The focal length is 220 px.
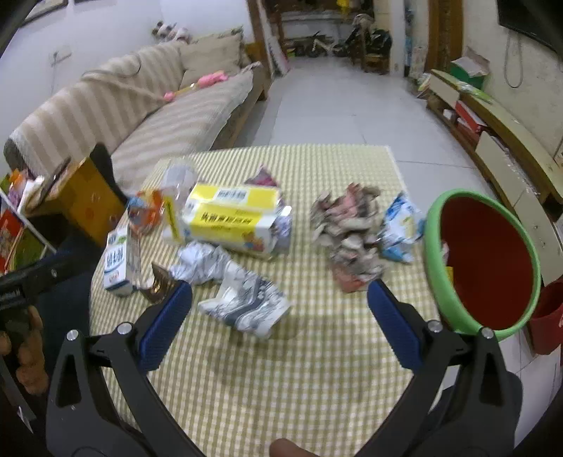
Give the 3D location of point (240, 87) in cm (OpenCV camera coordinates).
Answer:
(-23.6, -79.6, 109.7)

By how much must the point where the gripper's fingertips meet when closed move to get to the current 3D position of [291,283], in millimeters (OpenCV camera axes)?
(13, 37, 116)

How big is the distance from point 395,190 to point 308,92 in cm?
192.3

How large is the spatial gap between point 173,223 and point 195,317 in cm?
12.0

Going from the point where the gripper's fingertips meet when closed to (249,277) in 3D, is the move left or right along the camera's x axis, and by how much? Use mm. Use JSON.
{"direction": "left", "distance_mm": 31}

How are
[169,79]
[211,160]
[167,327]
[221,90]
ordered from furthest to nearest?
[169,79]
[221,90]
[211,160]
[167,327]

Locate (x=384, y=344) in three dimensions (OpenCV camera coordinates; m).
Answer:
(0.110, 0.130, 0.181)

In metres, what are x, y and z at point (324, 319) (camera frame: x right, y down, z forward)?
(0.048, 0.106, 0.212)

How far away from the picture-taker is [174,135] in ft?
2.303

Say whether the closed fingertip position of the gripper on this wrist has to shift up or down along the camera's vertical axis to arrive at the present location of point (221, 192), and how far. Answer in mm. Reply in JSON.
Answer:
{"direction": "up", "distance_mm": 71}

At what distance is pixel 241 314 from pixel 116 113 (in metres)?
1.173

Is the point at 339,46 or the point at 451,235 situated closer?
the point at 451,235

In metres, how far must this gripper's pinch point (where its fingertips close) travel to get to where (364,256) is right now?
0.110

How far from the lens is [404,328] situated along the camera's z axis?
0.067 m

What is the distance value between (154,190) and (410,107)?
2051 millimetres

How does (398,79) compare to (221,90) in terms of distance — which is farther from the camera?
(398,79)

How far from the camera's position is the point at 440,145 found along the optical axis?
1098 millimetres

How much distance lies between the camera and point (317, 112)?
149.0 cm

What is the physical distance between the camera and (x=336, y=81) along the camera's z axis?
80.24 inches

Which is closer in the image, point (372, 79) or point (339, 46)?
point (372, 79)

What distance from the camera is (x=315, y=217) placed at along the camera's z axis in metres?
0.267

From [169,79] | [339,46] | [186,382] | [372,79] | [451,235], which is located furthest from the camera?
[339,46]

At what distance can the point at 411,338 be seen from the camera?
60 mm

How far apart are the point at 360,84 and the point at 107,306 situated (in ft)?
8.510

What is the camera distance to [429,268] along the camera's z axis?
8.13 inches

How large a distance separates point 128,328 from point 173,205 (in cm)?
19.5

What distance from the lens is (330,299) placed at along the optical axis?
226mm
